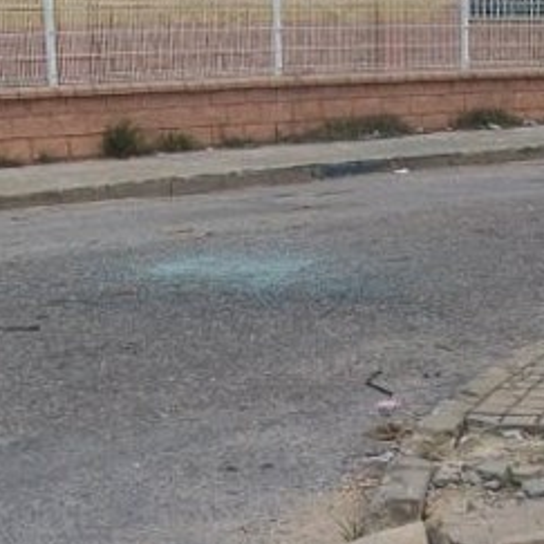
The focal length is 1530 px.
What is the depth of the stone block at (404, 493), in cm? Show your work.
Edge pixels: (401, 458), (401, 524)
True size ≈ 22.2 cm
Size in the image = 524 - 458 = 66 px
Depth = focal length * true size / size in the image = 1530 * 22.2 / 66 = 514.6 cm
